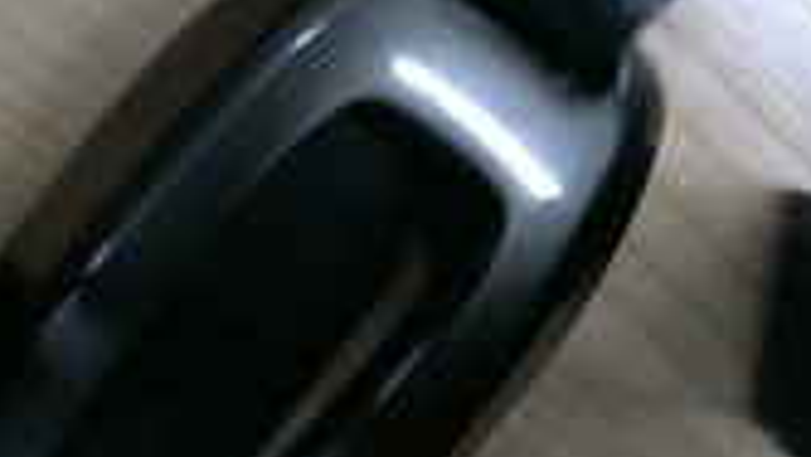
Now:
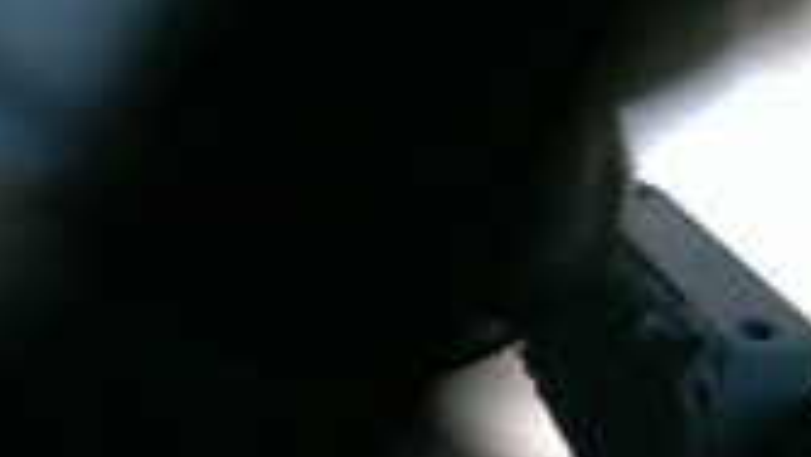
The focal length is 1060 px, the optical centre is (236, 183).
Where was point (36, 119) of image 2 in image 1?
out of view
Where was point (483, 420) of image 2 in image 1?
out of view
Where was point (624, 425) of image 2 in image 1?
on the gripper
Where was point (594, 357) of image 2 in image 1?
on the gripper
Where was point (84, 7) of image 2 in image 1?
out of view
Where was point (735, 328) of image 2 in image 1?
on the gripper
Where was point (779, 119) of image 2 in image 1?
out of view
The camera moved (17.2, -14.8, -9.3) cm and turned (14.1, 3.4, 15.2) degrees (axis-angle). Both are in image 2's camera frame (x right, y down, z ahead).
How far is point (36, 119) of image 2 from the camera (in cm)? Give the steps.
Match in image 1: out of view, so can't triangulate
Depth ≈ 19.2 cm
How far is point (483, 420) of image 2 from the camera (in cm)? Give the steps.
Match in image 1: out of view, so can't triangulate
Depth ≈ 19.6 cm
